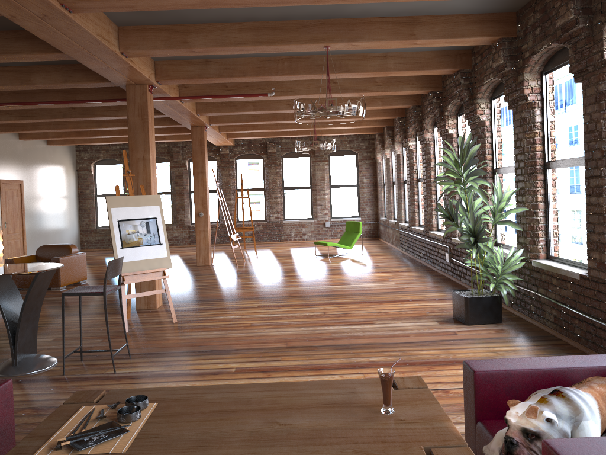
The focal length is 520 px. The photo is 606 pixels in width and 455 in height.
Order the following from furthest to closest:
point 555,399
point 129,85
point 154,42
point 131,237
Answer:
point 129,85 → point 131,237 → point 154,42 → point 555,399

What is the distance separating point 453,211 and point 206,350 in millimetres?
3037

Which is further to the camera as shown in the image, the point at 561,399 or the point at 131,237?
the point at 131,237

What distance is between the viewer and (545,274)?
538cm

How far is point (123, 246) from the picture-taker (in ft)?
20.3

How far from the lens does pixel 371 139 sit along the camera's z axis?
1640cm

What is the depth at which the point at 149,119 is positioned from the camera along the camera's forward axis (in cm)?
719

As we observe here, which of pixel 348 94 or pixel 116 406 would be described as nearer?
pixel 116 406

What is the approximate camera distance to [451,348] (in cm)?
492

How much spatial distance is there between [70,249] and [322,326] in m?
5.97

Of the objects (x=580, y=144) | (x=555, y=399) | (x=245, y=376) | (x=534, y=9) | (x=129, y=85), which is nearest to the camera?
(x=555, y=399)

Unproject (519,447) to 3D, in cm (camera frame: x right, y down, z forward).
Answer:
(86, 97, 208)

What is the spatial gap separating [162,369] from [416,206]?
7.95 m

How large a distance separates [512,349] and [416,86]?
5057 mm

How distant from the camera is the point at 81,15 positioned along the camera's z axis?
4.71 m

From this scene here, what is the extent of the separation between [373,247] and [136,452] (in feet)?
40.6

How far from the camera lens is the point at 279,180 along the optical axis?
1644 centimetres

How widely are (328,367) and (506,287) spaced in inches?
93.8

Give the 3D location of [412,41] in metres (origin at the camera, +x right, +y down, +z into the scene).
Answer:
(1.20, -1.77, 5.75)

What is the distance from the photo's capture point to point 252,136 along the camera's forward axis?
47.5ft

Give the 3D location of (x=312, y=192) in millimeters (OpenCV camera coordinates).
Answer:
(308, -328, 16525)

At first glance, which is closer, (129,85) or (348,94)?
(348,94)

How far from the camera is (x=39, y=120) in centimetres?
1015
